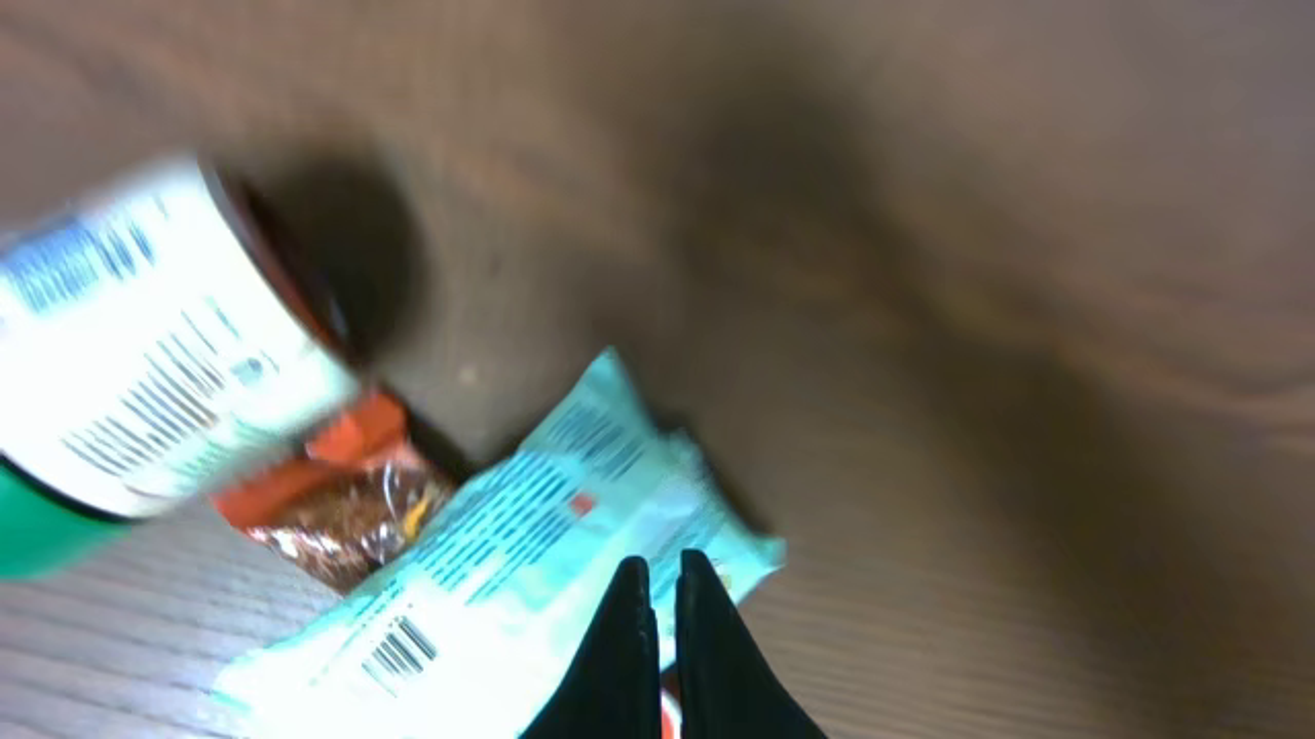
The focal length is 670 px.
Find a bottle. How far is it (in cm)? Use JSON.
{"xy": [175, 370], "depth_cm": 12.5}
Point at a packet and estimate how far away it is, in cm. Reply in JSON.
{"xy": [340, 506], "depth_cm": 18.0}
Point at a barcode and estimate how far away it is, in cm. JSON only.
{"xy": [74, 257], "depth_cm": 12.5}
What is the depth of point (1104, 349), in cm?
24.5
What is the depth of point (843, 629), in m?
0.216
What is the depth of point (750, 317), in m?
0.220
